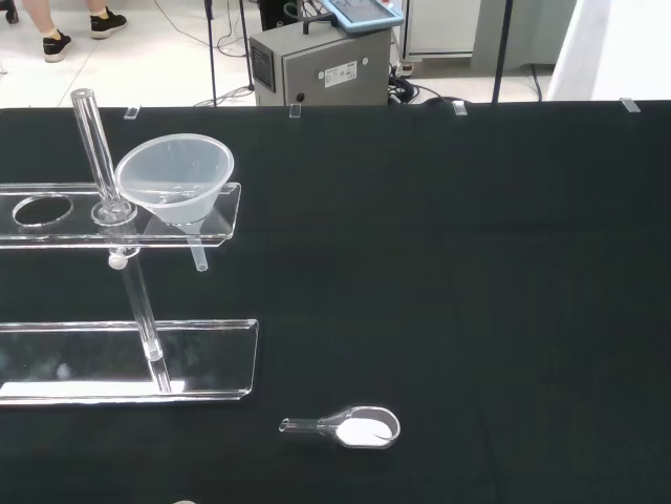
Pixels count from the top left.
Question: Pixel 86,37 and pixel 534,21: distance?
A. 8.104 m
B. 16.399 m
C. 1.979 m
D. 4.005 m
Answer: C.

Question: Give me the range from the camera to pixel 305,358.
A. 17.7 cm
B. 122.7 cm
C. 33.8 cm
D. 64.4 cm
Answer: D.

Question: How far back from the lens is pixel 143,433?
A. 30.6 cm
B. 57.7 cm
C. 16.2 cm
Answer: B.

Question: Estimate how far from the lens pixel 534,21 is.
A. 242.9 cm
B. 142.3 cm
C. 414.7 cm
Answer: A.

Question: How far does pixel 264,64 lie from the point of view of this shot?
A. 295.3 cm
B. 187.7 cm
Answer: B.

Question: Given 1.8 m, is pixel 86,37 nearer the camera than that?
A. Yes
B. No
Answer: B.

